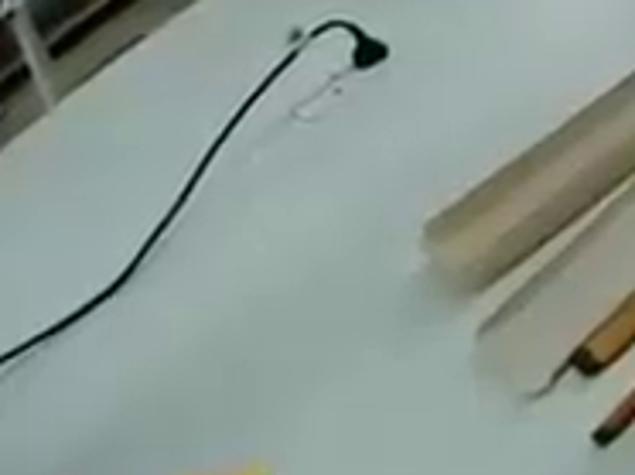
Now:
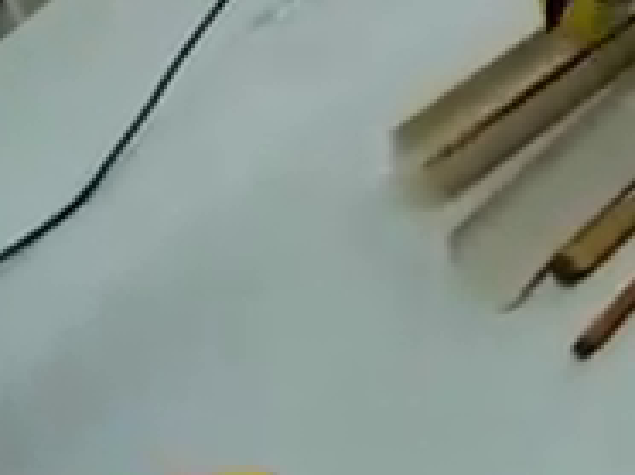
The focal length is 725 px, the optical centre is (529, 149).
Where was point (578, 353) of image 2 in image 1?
[598, 441]
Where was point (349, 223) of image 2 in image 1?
[380, 316]
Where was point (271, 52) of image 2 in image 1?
[301, 148]
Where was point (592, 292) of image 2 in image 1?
[612, 382]
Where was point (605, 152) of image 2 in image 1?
[626, 245]
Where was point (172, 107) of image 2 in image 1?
[205, 199]
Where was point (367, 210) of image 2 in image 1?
[396, 303]
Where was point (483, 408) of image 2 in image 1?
out of view
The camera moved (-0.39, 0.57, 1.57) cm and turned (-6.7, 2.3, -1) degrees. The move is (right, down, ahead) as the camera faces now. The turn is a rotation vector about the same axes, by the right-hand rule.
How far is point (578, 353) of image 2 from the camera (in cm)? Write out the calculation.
Match in image 1: (598, 441)
Lens distortion: too large to triangulate
Depth ≈ 30.7 cm
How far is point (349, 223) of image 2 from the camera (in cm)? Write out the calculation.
Match in image 1: (380, 316)
Lens distortion: small
Without the rotation = (380, 316) rotated by (6.7, -2.3, 1) degrees = (350, 227)
Disparity in y = 227 - 223 = 4 px, too small to triangulate
Depth ≈ 40.7 cm
